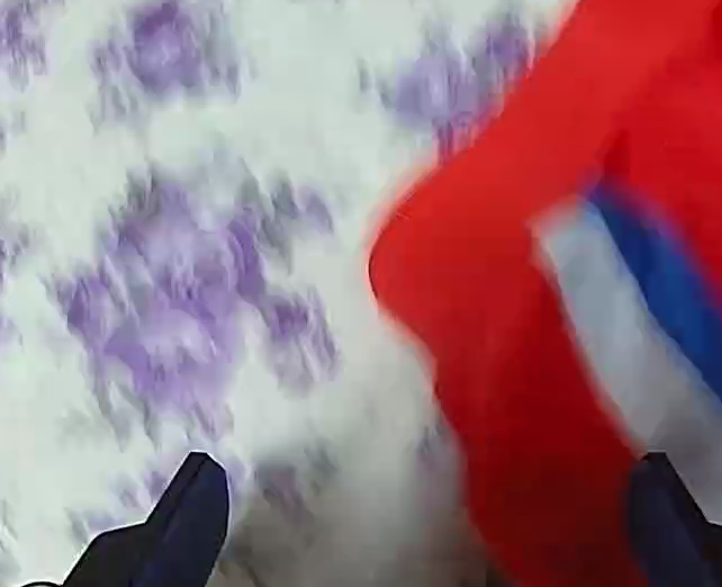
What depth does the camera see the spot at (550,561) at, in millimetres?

127

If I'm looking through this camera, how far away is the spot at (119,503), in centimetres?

15

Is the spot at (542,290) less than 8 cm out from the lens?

no

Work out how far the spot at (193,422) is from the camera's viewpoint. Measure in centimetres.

16

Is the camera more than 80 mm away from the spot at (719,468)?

yes

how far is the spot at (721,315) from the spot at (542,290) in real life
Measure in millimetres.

41

